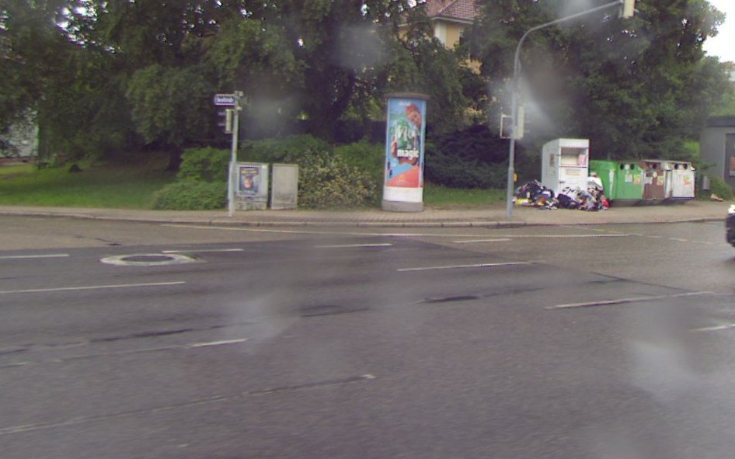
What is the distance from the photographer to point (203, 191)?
23.6 meters

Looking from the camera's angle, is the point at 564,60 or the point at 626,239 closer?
the point at 626,239

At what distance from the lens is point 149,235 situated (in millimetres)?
15511

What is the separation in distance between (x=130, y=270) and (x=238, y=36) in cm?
1319

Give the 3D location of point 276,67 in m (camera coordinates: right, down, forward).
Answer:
(-2.59, -4.48, 21.96)

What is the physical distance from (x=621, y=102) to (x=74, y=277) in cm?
2263

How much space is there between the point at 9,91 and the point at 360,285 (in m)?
22.6

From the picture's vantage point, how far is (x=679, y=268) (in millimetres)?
11444

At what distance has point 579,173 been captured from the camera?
25.6 metres

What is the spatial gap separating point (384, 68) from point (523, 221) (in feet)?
20.9

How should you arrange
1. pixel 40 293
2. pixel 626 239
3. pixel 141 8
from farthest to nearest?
pixel 141 8 → pixel 626 239 → pixel 40 293

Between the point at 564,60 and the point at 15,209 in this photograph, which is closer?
the point at 15,209

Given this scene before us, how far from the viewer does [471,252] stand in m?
13.4

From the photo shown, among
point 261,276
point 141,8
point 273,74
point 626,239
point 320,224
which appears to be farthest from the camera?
point 141,8

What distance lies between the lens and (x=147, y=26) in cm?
2543

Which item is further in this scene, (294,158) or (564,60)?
(564,60)

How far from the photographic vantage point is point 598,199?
83.2 feet

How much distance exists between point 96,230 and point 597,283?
1067cm

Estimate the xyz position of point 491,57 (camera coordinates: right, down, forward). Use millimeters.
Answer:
(4545, -6068, 27433)

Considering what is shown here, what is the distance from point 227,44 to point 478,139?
45.3 ft

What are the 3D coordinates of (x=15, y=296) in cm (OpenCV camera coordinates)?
(-385, 69, 877)

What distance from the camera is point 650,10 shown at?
86.4ft

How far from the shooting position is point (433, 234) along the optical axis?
16.2m
